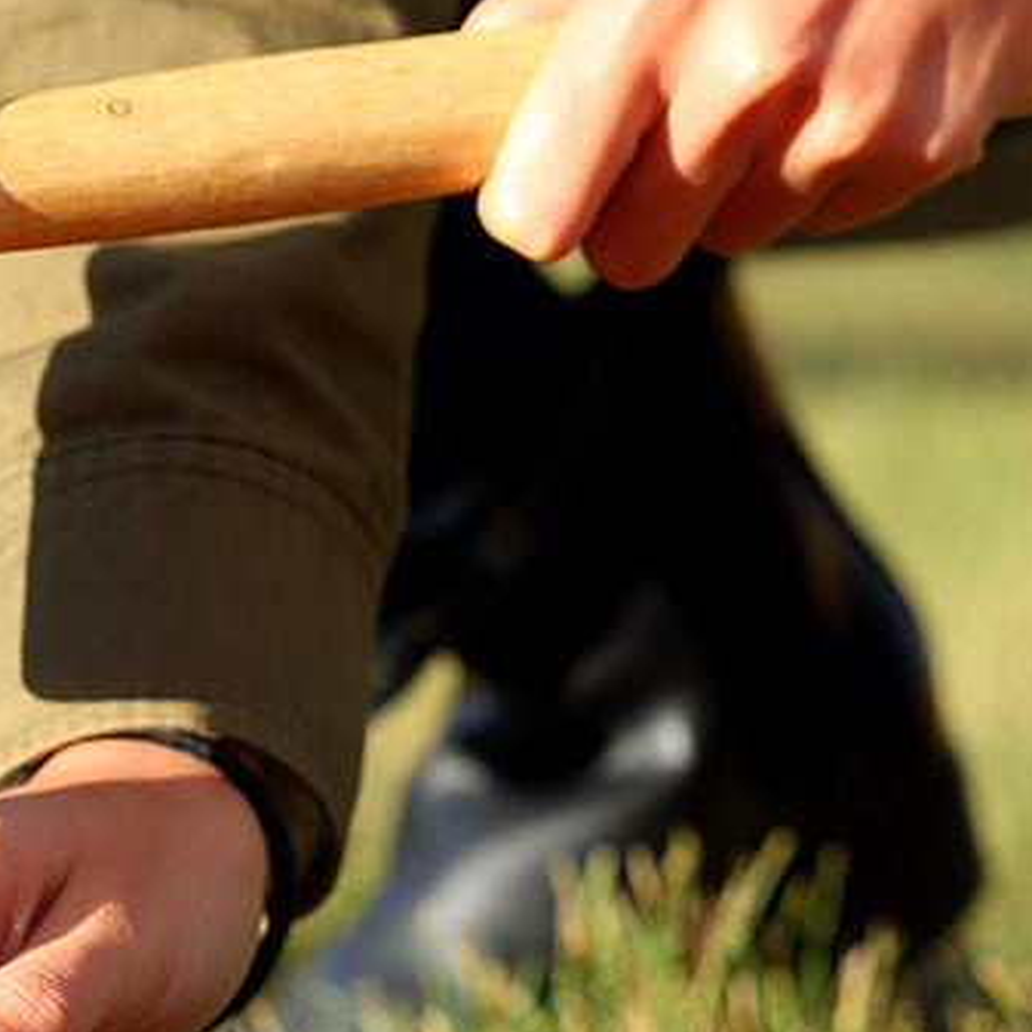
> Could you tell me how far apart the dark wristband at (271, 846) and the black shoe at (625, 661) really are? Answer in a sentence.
Measured point to point, the dark wristband at (271, 846) and the black shoe at (625, 661) are 36.2 centimetres apart.
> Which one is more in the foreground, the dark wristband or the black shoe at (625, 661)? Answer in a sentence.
In the comparison between the dark wristband and the black shoe at (625, 661), the closer to the camera is the dark wristband.
